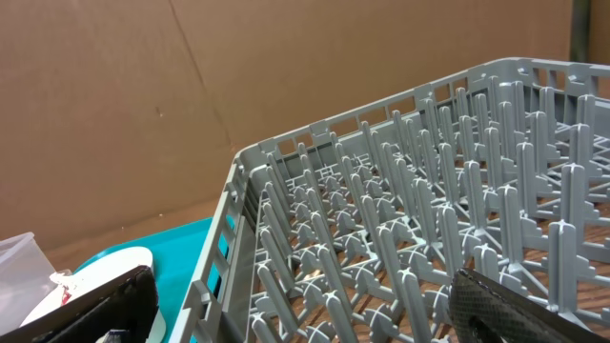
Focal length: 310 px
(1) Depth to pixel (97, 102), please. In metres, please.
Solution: 0.570 metres
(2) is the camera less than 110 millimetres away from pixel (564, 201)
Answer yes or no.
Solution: no
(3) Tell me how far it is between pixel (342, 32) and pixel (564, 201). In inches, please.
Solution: 16.1 inches
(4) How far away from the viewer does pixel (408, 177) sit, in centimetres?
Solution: 37.2 centimetres
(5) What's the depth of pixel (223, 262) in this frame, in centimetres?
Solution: 31.0 centimetres
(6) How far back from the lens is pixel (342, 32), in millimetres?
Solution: 528 millimetres
